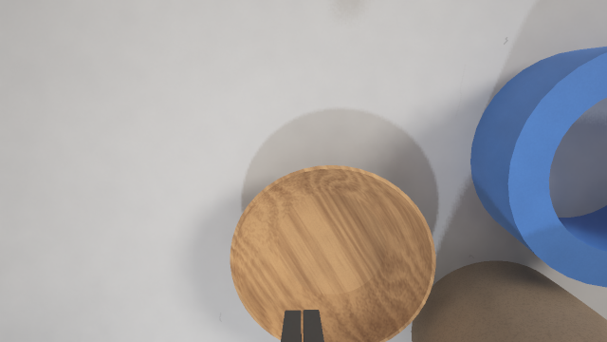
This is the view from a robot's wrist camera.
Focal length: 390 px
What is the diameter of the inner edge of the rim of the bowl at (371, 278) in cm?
about 11 centimetres
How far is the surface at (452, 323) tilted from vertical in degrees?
about 4°
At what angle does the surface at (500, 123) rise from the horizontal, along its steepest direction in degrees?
about 90°
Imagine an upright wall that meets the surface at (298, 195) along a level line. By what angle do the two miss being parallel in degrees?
about 51°
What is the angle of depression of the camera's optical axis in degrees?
about 76°
